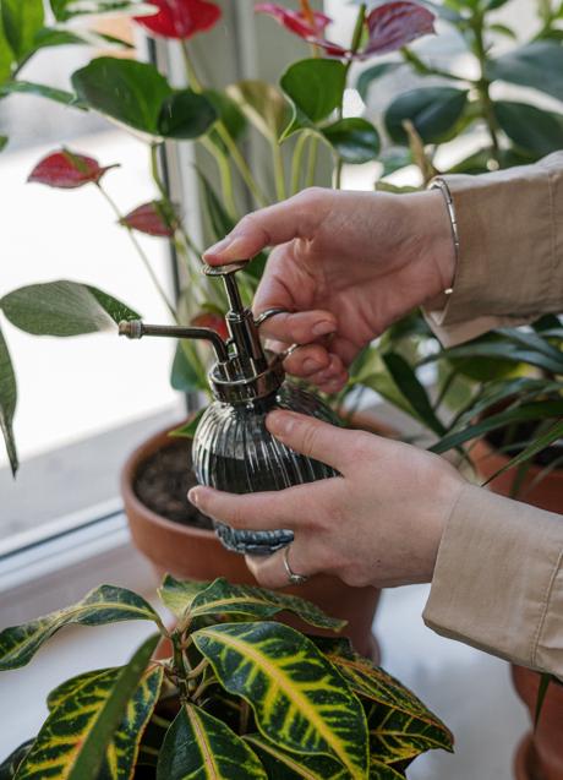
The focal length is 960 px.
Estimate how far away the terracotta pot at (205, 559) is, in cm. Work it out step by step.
Edge pixels: (137, 446), (378, 662)
Real size ≈ 26.8 cm
Size in the image = √((378 - 137)² + (662 - 446)²) = 324 px
Depth = focal length · real size / size in the image = 960 · 26.8 / 324 = 79.4 cm
